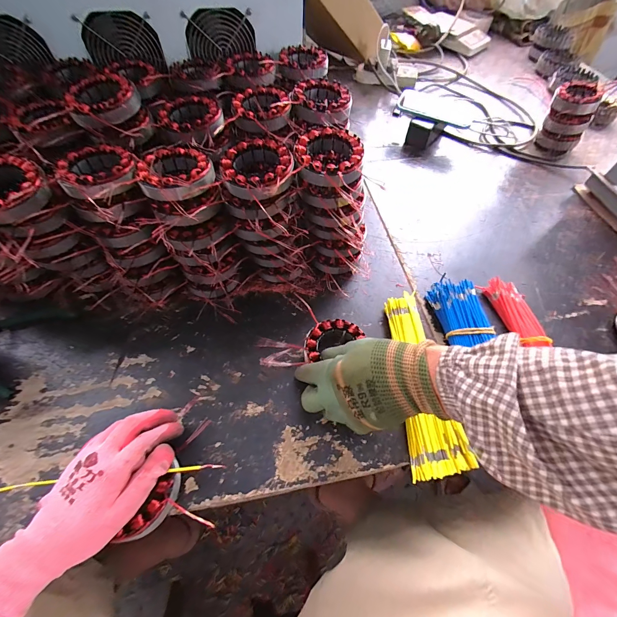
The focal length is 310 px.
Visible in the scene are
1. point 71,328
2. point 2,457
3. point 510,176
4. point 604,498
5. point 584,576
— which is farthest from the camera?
point 510,176

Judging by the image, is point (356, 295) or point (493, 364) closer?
point (493, 364)

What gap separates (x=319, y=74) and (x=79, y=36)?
380mm

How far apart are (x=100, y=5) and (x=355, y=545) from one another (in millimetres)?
859

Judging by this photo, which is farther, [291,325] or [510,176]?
[510,176]

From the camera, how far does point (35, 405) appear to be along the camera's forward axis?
15.29 inches

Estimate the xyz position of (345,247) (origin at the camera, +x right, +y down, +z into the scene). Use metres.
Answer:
(0.056, -0.095, 0.471)

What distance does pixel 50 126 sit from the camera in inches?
15.29

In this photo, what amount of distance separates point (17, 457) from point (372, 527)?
448 millimetres

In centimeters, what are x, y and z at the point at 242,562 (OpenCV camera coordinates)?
(-15.8, 61.2, 73.8)

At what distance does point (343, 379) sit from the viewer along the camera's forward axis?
315 mm

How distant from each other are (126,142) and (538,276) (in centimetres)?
65.8

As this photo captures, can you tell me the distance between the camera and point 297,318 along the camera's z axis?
469 mm

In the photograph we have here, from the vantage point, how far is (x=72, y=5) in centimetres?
45.4

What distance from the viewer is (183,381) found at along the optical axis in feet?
1.33

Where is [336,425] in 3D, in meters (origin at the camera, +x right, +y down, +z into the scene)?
(0.035, 0.146, 0.383)

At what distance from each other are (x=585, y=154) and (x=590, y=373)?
82.8cm

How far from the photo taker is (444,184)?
656 mm

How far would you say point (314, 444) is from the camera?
1.206 ft

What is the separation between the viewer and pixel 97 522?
0.864 feet

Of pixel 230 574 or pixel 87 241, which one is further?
pixel 230 574

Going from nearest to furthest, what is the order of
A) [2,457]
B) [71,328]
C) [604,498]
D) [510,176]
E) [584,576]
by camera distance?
[604,498]
[584,576]
[2,457]
[71,328]
[510,176]

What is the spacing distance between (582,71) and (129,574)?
1.61 m
